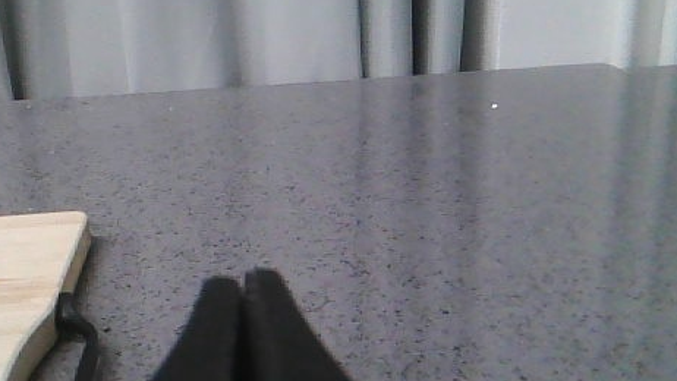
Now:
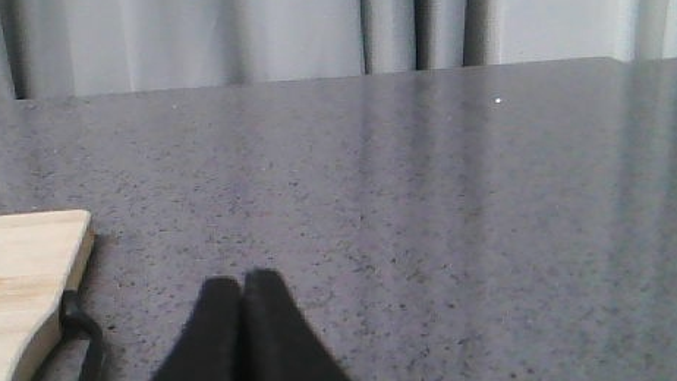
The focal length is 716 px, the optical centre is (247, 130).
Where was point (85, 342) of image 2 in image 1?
[81, 344]
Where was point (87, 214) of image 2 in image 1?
[83, 216]
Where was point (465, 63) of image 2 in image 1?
[462, 69]
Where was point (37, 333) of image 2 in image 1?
[33, 335]
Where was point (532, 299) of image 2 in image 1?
[526, 306]
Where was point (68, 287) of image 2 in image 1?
[64, 289]
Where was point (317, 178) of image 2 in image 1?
[313, 182]
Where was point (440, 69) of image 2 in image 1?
[437, 74]
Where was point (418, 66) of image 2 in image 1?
[415, 71]
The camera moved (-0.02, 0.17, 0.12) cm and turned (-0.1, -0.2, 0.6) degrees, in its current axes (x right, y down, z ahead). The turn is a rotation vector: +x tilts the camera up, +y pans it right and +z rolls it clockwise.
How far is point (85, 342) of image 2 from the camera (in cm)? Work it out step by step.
Match in image 1: (81, 344)
Lens distortion: small
Corrected for the turn = (81, 344) rotated by (0.1, 0.2, -0.6) degrees = (86, 344)
Disparity in y = 344 - 342 = 2 px, too small to triangulate
Depth by eye: about 30.7 cm
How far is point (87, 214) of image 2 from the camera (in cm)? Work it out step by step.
Match in image 1: (83, 216)
Lens distortion: small
Corrected for the turn = (83, 216) rotated by (0.1, 0.2, -0.6) degrees = (87, 216)
Disparity in y = 216 - 214 = 2 px, too small to triangulate
Depth by eye: about 39.0 cm
